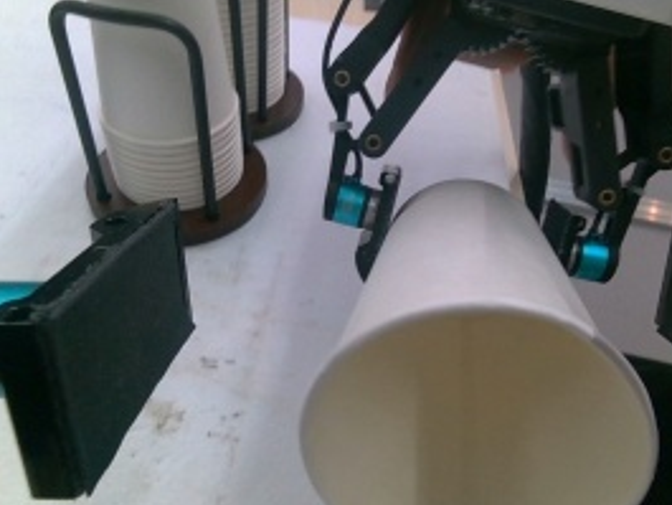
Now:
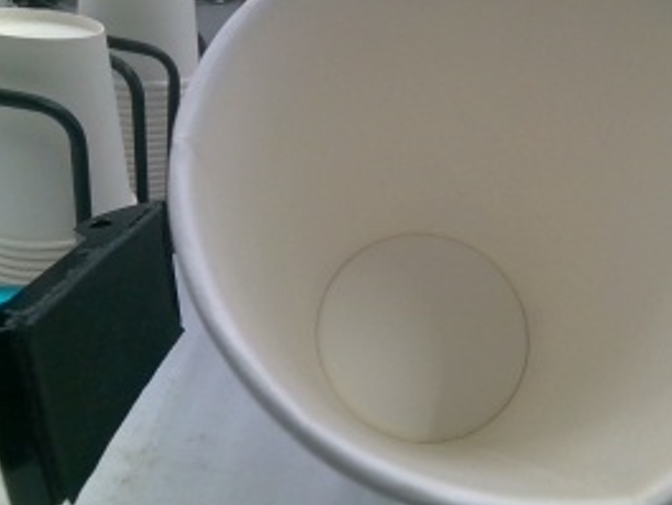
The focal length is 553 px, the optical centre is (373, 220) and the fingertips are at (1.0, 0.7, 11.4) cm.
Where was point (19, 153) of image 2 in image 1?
[143, 63]
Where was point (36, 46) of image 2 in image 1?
out of view
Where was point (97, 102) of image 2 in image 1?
[204, 12]
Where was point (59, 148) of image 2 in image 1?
[178, 58]
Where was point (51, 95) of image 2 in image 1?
[168, 11]
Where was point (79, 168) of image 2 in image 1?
[197, 77]
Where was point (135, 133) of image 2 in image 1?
[232, 27]
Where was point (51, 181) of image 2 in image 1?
[173, 87]
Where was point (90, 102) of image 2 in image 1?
[199, 15]
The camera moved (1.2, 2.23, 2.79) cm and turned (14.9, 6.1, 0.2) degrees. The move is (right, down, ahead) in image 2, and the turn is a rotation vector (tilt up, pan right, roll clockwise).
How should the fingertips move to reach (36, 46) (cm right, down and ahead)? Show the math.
Same point in image 1: out of view, so can't triangulate
Estimated depth: about 21.6 cm
Right of the camera: about -13.3 cm
Down from the camera: about -6.9 cm
From the fingertips = (right, down, depth) - fingertips = (-13.3, -6.9, 21.6) - (1.0, 0.7, 11.4) = (-14.3, -7.6, 10.2) cm
Between the fingers? no
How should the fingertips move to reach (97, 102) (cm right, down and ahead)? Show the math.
Same point in image 1: (204, 12)
Lens distortion: small
With the camera's turn undone = (204, 12) rotated by (-14.9, -6.1, -0.2) degrees = (149, 161)
Disparity in y = 161 - 102 = 59 px
Pixels from centre = 161 - 220 = -59 px
Depth = (focal length * move down - pixels from centre * move ahead) / disparity = (553 * 2.23 - (-59) * 2.79) / 59 = (1233.19 - (-164.61)) / 59 = 1397.8 / 59 = 23.7 cm
Right of the camera = (x - centre x) * depth / focal length = (97 - 373) * 23.7 / 553 = -11.8 cm
Down from the camera = (y - centre y) * depth / focal length = (102 - 220) * 23.7 / 553 = -5.1 cm
From the fingertips = (right, down, depth) - fingertips = (-11.8, -5.1, 23.7) - (1.0, 0.7, 11.4) = (-12.8, -5.8, 12.3) cm
Between the fingers? no
